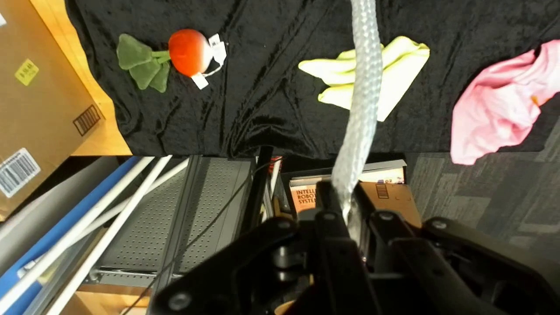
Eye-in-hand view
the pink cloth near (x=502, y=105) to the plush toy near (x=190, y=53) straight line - 57.0 centimetres
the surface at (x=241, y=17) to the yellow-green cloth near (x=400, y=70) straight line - 30.4 centimetres
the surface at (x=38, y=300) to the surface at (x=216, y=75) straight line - 114.9 centimetres
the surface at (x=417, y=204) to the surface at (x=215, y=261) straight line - 221.2 centimetres
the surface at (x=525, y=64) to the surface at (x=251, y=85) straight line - 50.5 centimetres
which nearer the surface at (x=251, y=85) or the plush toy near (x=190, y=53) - The plush toy near (x=190, y=53)
